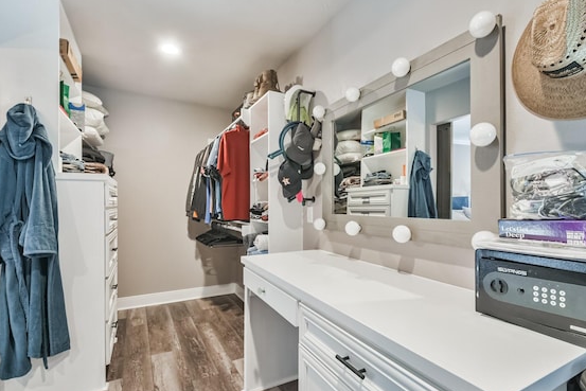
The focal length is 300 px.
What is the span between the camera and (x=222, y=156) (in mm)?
2628

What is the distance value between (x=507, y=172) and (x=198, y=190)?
2728 millimetres

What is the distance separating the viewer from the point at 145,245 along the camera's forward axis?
3459 mm

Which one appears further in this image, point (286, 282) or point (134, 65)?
point (134, 65)

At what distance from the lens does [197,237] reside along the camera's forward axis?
369cm

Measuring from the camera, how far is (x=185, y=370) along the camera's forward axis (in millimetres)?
2071

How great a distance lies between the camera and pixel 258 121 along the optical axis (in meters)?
2.60

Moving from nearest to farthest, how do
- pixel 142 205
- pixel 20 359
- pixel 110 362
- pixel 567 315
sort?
pixel 567 315 < pixel 20 359 < pixel 110 362 < pixel 142 205

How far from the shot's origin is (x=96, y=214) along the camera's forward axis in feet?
6.18

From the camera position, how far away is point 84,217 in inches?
72.9

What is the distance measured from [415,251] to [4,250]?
81.0 inches

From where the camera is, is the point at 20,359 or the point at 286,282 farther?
the point at 20,359

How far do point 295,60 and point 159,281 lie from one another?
2.82 m

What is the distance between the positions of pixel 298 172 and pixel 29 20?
1.75 meters

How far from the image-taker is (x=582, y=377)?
1.98 ft

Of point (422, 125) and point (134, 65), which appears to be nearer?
point (422, 125)

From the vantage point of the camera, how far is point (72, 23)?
2.12m

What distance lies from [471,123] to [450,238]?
1.48ft

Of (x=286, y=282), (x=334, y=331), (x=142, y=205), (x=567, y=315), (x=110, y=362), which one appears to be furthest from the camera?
(x=142, y=205)

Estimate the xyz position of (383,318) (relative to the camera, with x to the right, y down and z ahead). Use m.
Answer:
(0.26, 0.35, 0.82)

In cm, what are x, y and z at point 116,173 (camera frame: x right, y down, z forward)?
(-193, -24, 335)

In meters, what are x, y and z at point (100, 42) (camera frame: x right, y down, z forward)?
(-1.46, -1.16, 2.37)

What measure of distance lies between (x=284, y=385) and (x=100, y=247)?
4.72 feet
